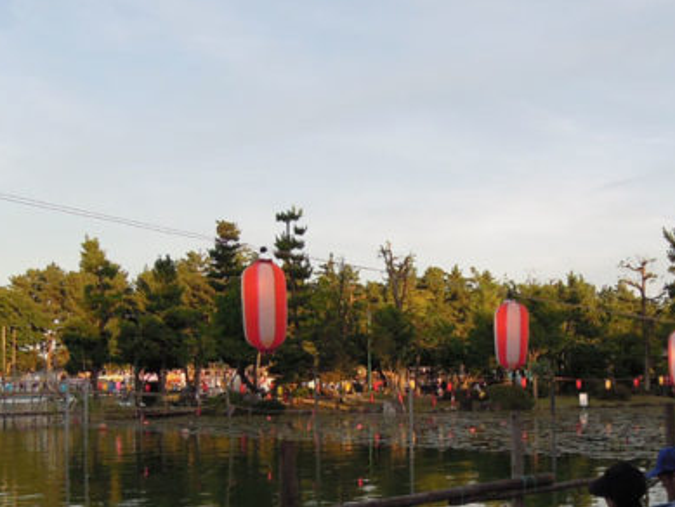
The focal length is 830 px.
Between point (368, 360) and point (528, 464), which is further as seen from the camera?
point (368, 360)

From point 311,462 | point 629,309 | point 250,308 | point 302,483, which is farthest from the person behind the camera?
point 629,309

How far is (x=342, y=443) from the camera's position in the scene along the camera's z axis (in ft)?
85.1

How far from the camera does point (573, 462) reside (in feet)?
62.0

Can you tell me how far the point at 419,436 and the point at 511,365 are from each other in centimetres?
1441

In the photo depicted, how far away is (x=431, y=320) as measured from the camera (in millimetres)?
45964

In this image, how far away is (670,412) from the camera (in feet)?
24.1

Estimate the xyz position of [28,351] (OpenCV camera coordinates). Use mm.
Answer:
(-25093, 8341, 71990)

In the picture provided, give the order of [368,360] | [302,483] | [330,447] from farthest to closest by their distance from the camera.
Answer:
[368,360] → [330,447] → [302,483]

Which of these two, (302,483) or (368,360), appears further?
(368,360)

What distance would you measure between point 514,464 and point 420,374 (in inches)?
1966

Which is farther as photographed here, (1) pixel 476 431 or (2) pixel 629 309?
(2) pixel 629 309

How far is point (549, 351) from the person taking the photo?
44115 millimetres

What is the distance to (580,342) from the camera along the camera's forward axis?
46.3 m

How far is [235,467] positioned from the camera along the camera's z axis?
1947cm

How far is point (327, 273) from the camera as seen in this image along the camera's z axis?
4810cm

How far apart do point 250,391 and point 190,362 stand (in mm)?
3537

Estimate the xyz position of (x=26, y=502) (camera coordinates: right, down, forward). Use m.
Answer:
(-5.35, 4.37, 14.92)

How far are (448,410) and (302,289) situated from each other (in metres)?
9.68

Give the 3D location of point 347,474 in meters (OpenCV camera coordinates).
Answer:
(0.22, 4.80, 17.74)

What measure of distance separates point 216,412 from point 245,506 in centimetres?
2831

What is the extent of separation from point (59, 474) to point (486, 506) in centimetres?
1020

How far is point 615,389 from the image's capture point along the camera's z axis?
1781 inches
